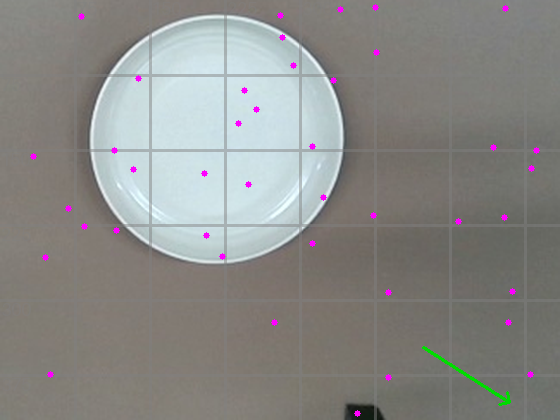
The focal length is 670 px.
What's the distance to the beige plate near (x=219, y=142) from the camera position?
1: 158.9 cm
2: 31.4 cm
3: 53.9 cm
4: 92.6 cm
3

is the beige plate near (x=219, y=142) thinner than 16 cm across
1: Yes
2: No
2

